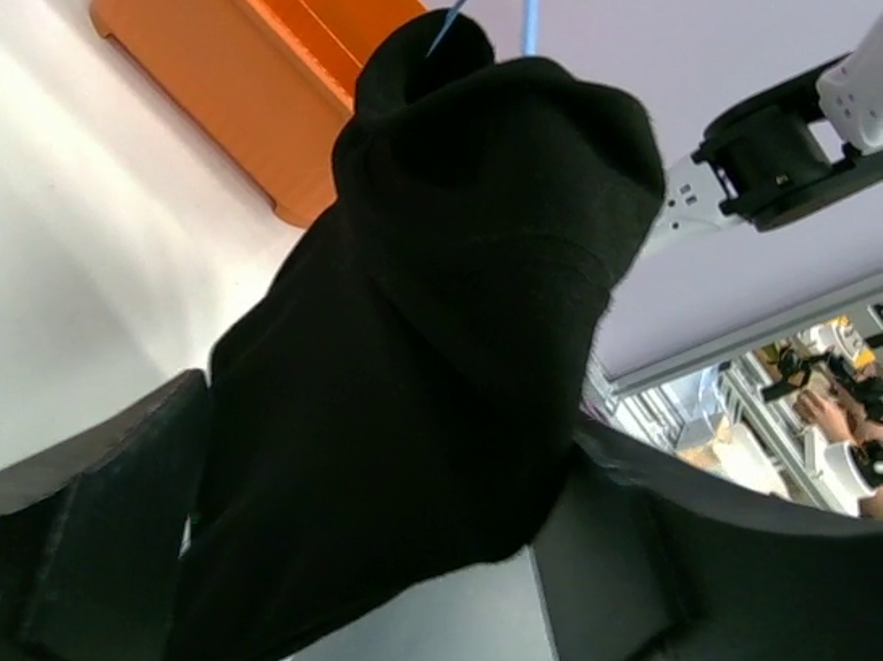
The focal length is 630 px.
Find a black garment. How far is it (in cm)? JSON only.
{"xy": [432, 419], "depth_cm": 13.6}
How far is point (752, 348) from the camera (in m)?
0.81
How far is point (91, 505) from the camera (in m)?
0.08
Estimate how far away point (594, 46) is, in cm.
77.5
